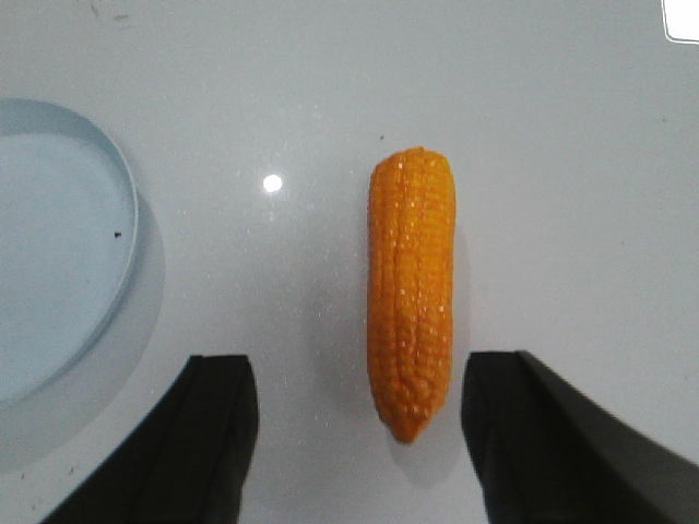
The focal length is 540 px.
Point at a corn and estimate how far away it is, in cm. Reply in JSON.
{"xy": [411, 193], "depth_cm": 25.2}
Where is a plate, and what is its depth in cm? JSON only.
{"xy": [69, 204], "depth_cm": 30.9}
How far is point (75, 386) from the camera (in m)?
0.27
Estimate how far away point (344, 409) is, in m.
0.26
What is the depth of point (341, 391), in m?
0.26
